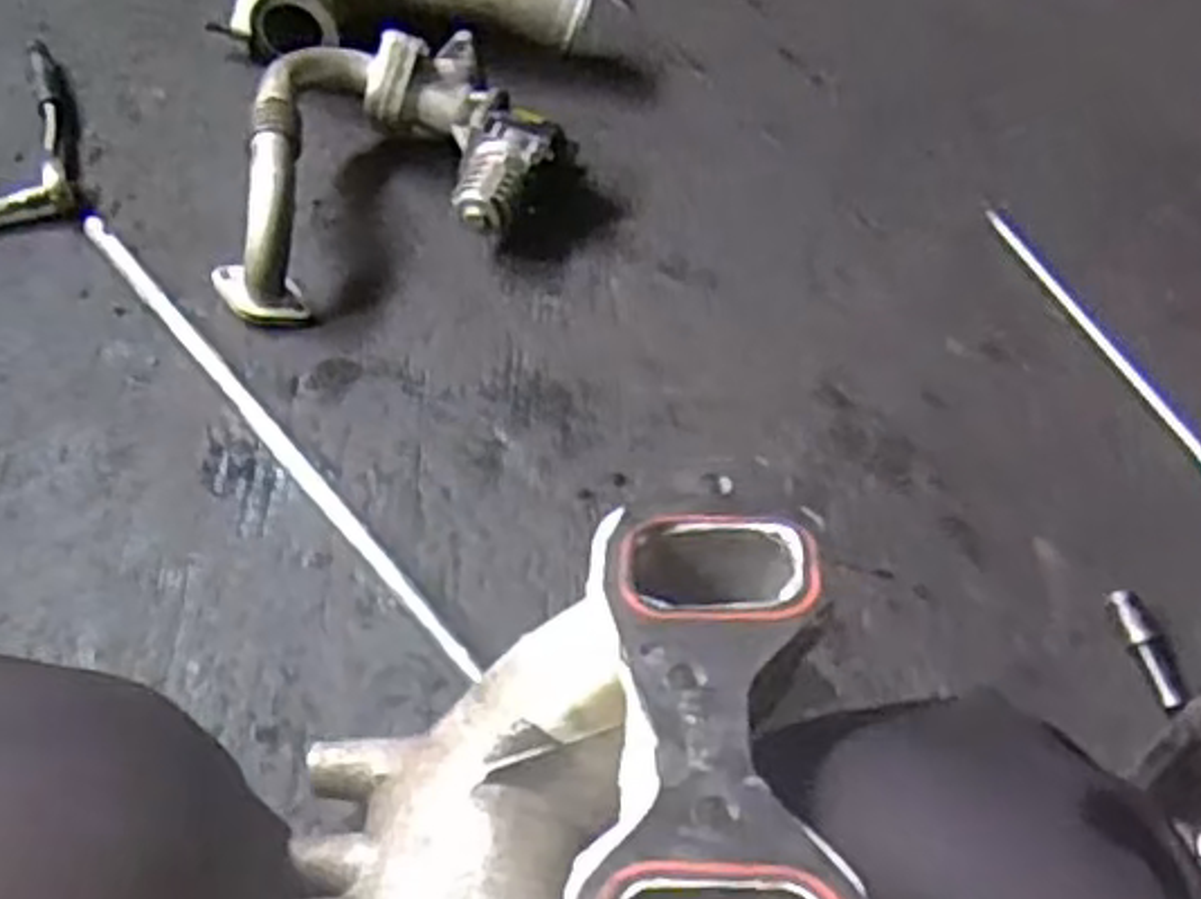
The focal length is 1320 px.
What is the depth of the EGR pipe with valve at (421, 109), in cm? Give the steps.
Edges: (213, 286), (561, 128)
Actual size ≈ 29.2 cm
Size in pixels = √((561 - 213)² + (286 - 128)²) = 382 px
Distance from the camera = focal length × actual size / size in pixels = 1320 × 29.2 / 382 = 100.9 cm
